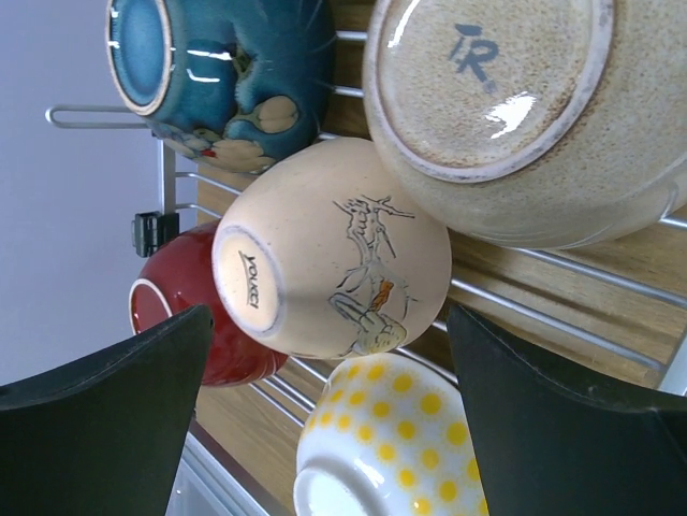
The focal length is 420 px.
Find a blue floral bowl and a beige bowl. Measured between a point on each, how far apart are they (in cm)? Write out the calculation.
Blue floral bowl: pixel (228, 77), depth ≈ 17.8 cm
Beige bowl: pixel (333, 266), depth ≈ 15.8 cm
Offset in the image plane ≈ 9.2 cm
Depth offset = 17.8 - 15.8 = 2.0 cm
Distance = sqrt(offset in the image plane^2 + depth offset^2) = sqrt(9.2^2 + 2.0^2) = 9.4 cm
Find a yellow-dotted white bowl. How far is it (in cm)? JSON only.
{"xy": [384, 446], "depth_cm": 18.0}
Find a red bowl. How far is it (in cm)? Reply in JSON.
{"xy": [175, 282], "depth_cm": 24.1}
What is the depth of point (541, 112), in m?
0.092
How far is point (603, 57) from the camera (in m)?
0.082
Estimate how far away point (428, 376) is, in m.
0.199
